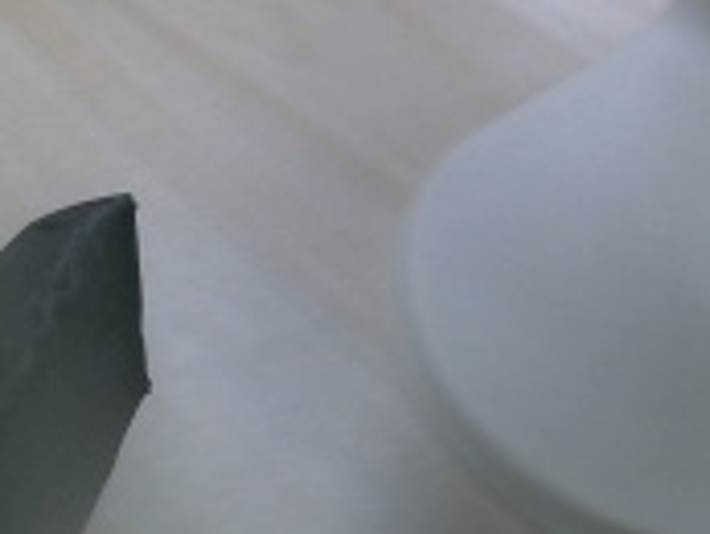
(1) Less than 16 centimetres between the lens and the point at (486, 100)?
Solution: no
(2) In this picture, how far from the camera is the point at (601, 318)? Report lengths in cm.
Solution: It's about 15.9 centimetres away.
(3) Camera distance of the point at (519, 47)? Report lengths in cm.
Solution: It's 22.1 centimetres away.
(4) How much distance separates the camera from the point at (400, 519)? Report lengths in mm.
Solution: The depth is 146 millimetres.
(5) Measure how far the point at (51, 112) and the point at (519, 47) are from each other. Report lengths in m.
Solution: 0.114 metres or so.
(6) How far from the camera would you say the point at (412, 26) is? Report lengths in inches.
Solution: It's 8.8 inches away.
